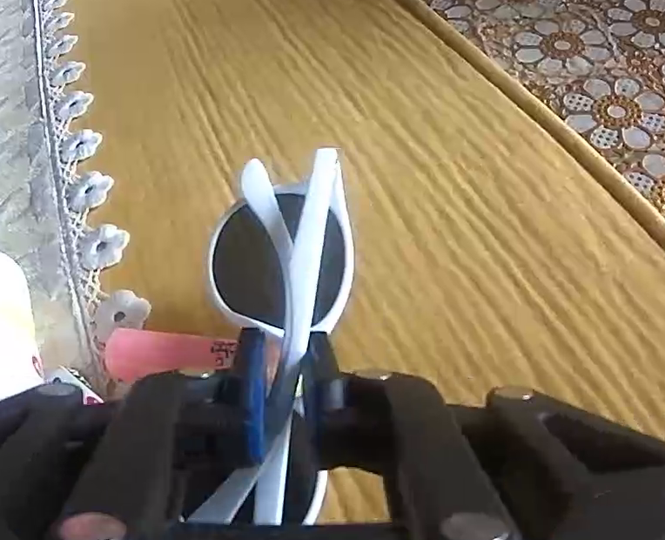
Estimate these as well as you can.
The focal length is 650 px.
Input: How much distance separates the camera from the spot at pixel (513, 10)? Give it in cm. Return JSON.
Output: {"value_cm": 27.7}
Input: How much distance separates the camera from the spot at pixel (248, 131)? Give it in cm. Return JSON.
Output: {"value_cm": 26.0}
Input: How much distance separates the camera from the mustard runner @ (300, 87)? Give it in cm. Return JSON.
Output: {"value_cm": 27.0}
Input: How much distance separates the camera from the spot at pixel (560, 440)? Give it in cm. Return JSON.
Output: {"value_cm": 8.2}
